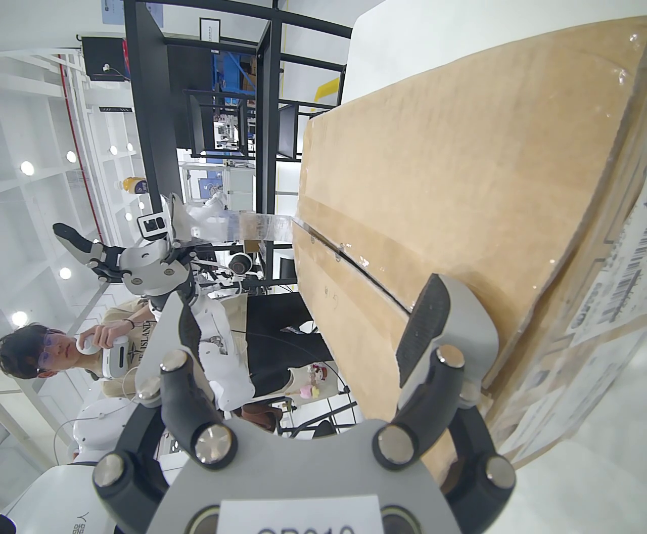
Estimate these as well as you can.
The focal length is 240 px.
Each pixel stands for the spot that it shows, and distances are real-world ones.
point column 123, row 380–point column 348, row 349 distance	39.8 inches.
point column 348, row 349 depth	8.4 inches.
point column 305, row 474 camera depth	2.0 inches.
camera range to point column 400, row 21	13.7 inches.
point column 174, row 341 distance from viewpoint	3.4 inches.
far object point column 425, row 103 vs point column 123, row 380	Point column 123, row 380.
